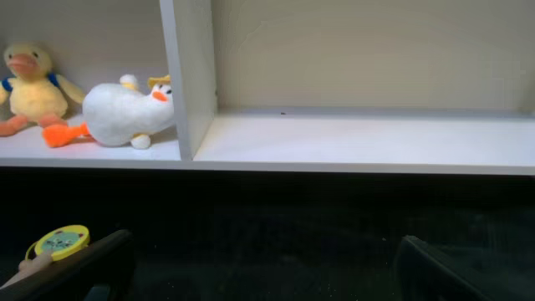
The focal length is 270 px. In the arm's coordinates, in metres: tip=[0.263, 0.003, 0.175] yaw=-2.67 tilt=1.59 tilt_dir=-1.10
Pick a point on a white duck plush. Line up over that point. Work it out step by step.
White duck plush: pixel (127, 115)
Where the gripper would land: below the picture
Offset right in the picture ≈ -0.156 m
Offset up in the picture ≈ 0.209 m
Picture right, in the arm's axes = (cos(yaw), sin(yaw)) = (cos(-2.67), sin(-2.67)) = (-0.891, -0.454)
Picture up, in the arm's axes = (-sin(yaw), cos(yaw)) = (0.454, -0.891)
Move = offset right × picture right + offset up × picture up = -0.156 × (-0.891, -0.454) + 0.209 × (0.454, -0.891) = (0.234, -0.115) m
Goal = tip + move = (0.263, 0.003) + (0.234, -0.115) = (0.497, -0.112) m
Distance to move = √(0.234² + (-0.115)²) = 0.261 m
Lined up before moving (within 0.02 m)? 0.261 ≥ 0.02, so no
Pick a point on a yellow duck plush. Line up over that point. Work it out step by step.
Yellow duck plush: pixel (36, 86)
Where the gripper would land: below the picture
Offset right in the picture ≈ -0.312 m
Offset up in the picture ≈ 0.285 m
Picture right, in the arm's axes = (cos(yaw), sin(yaw)) = (cos(-2.67), sin(-2.67)) = (-0.891, -0.454)
Picture up, in the arm's axes = (-sin(yaw), cos(yaw)) = (0.454, -0.891)
Move = offset right × picture right + offset up × picture up = -0.312 × (-0.891, -0.454) + 0.285 × (0.454, -0.891) = (0.407, -0.112) m
Goal = tip + move = (0.263, 0.003) + (0.407, -0.112) = (0.670, -0.109) m
Distance to move = √(0.407² + (-0.112)²) = 0.422 m
Lined up before moving (within 0.02 m)? 0.422 ≥ 0.02, so no
